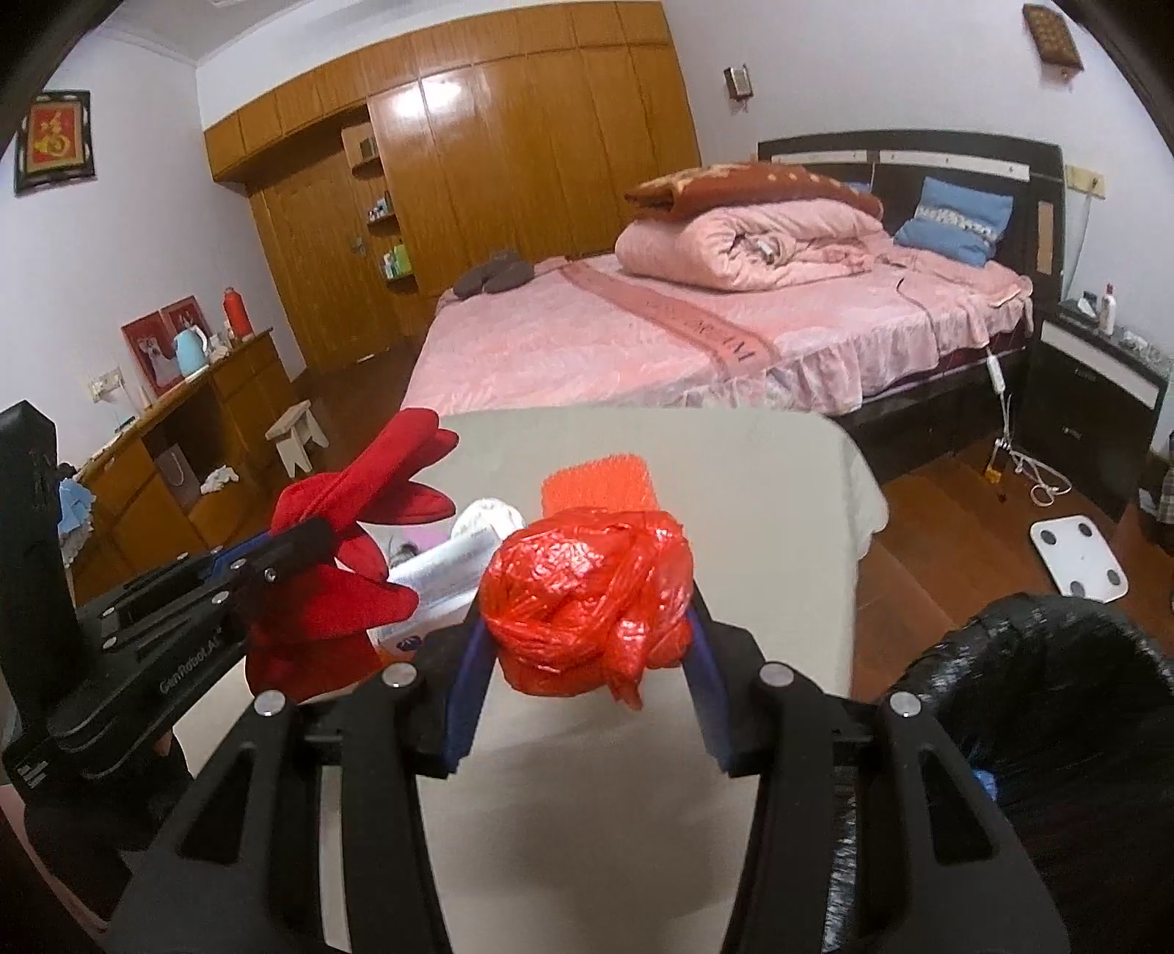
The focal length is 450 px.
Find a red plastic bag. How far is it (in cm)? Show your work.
Location: (585, 597)
Edges: (480, 604), (685, 611)
Apparent size = √((685 - 480)² + (611 - 604)²) = 205 px
True size ≈ 4.9 cm
Distance = focal length · true size / apparent size = 450 · 4.9 / 205 = 10.8 cm
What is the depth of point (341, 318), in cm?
314.6
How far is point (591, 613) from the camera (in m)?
0.097
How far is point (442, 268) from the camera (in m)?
2.771
